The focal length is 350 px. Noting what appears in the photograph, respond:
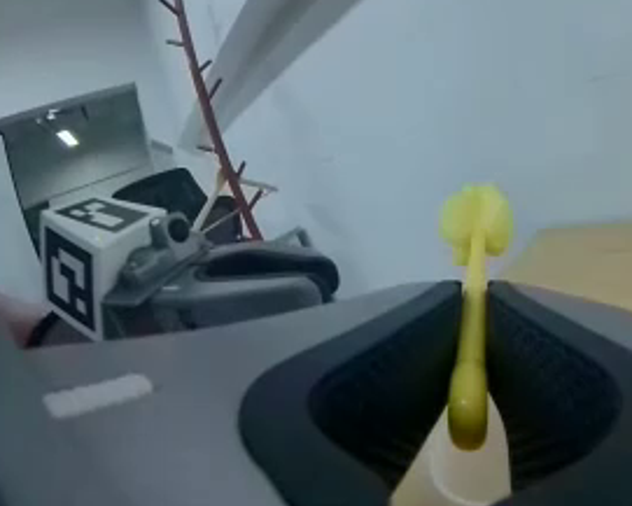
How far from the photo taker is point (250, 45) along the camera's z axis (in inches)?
47.99

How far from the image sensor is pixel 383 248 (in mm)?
1146

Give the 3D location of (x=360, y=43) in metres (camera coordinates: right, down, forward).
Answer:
(0.074, -0.481, 0.741)

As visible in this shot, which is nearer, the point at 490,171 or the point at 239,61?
the point at 490,171

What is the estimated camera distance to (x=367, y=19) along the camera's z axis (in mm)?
683

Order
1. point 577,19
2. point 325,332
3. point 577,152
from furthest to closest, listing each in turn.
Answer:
point 577,152
point 577,19
point 325,332

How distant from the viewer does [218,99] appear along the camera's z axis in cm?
189.9

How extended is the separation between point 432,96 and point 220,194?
0.83m

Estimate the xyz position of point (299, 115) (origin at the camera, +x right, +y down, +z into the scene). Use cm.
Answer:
(-7.5, -44.8, 118.0)

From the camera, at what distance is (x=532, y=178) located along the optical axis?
0.54 m

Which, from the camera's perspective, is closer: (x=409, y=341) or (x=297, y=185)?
(x=409, y=341)

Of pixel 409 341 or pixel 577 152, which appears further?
pixel 577 152

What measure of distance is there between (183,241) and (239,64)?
1.35 m

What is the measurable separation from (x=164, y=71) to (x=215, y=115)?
780 mm

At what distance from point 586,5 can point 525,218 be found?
16.50 inches

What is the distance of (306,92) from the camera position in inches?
42.07

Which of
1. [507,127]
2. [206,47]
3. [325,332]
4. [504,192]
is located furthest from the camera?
[206,47]

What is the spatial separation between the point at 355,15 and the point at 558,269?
2.291 ft

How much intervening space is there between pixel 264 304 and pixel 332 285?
1.62 inches

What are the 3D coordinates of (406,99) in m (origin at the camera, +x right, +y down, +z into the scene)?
(0.182, -0.327, 0.707)

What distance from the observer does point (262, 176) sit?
182.2 centimetres

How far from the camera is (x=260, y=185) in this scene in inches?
55.02

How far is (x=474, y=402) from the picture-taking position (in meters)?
0.09
